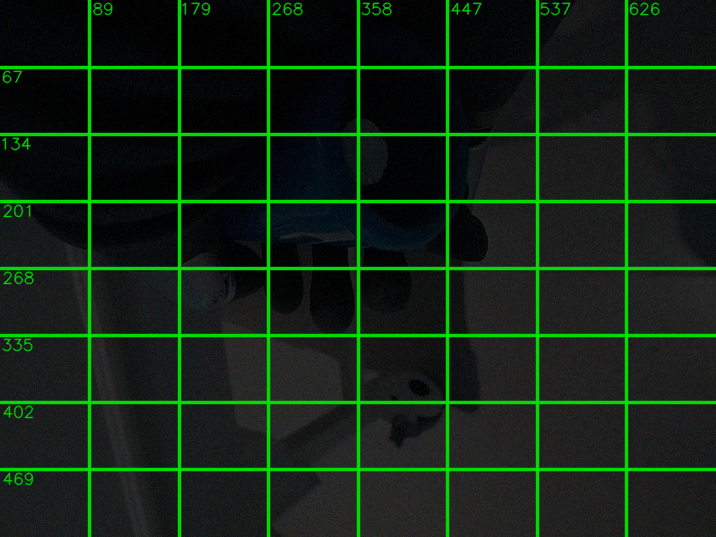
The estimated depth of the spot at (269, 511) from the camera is seventeen inches.
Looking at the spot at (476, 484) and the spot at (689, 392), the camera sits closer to the spot at (689, 392).
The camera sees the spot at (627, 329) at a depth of nineteen inches.
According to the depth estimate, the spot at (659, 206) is seventeen inches from the camera.
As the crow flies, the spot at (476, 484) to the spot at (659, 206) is twenty-four inches.
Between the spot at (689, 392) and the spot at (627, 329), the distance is four inches.
